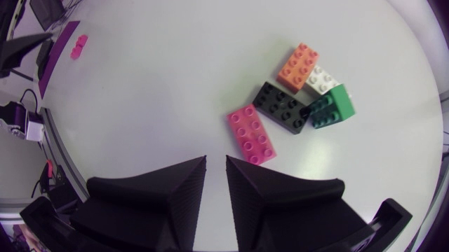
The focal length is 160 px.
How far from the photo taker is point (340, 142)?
16.1cm

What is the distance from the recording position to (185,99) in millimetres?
205

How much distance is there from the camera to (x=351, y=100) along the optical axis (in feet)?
0.543

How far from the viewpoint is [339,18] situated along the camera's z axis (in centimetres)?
18.8

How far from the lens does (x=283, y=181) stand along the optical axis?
0.063 m

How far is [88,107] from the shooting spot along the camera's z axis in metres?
0.240

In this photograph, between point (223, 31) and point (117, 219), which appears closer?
point (117, 219)

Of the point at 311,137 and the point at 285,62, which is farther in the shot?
the point at 285,62

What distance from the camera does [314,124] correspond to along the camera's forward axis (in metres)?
0.164

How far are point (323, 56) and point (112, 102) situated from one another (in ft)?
1.121

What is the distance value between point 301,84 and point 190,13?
0.707 ft

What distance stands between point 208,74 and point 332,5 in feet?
0.963

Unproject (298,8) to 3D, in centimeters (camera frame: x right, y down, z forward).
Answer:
(14.0, -18.9, 20.3)

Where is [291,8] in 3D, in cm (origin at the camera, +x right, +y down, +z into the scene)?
(12.4, -18.7, 20.5)

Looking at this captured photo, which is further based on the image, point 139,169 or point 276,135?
point 139,169

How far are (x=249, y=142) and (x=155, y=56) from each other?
190 millimetres

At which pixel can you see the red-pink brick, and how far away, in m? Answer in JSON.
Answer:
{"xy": [250, 134], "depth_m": 0.165}

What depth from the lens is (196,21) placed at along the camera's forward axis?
0.227m
